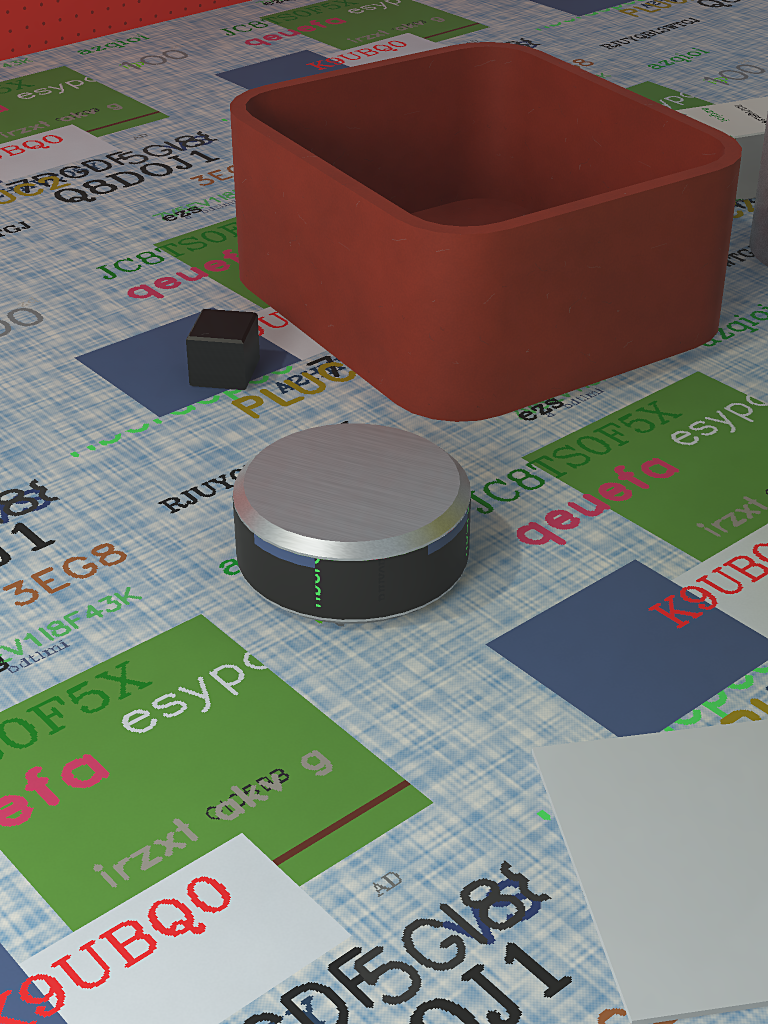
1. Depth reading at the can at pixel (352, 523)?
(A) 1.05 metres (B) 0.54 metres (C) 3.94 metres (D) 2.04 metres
B
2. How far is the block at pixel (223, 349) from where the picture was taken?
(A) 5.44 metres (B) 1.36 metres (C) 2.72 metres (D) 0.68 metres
D
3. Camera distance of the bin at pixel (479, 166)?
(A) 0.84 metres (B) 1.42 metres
A
